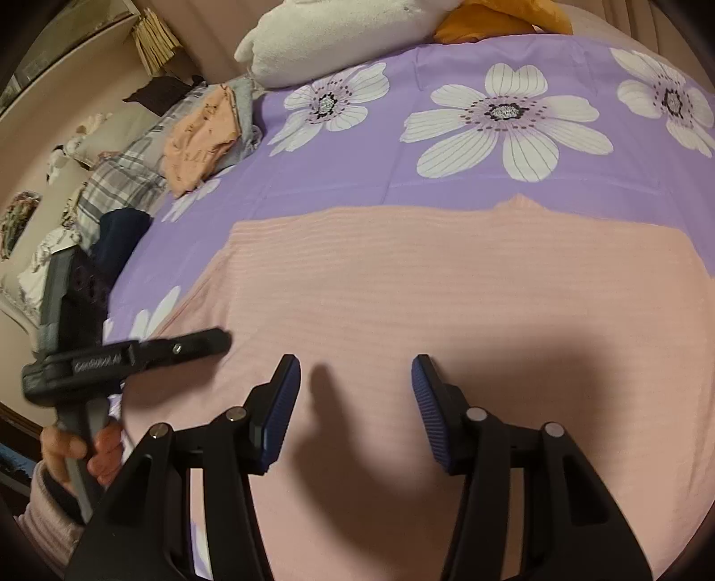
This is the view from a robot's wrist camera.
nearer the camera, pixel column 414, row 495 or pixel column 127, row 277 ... pixel column 414, row 495
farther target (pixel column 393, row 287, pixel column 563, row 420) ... pixel column 393, row 287
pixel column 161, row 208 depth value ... 58 cm
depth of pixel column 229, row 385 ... 16 cm
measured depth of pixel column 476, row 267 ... 14 cm
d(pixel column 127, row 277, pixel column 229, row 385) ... 53 cm
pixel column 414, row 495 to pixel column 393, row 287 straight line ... 11 cm
